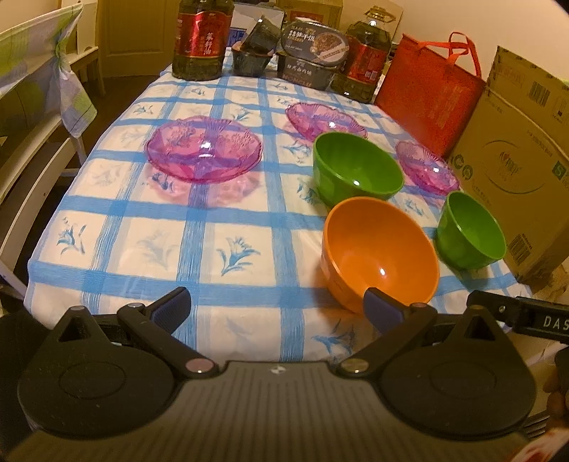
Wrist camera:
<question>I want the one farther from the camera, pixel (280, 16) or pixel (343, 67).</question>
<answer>pixel (280, 16)</answer>
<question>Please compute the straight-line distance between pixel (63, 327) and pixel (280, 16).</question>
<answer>Around 1256 millimeters, point to point.</answer>
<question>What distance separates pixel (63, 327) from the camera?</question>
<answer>The camera is 65 millimeters from pixel (63, 327).</answer>
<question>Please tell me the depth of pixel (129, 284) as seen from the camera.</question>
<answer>About 256 millimeters from the camera.</answer>
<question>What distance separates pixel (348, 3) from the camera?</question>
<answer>I'd say 1369 millimeters.</answer>
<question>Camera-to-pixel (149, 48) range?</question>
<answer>Somewhere near 1558 millimeters.</answer>
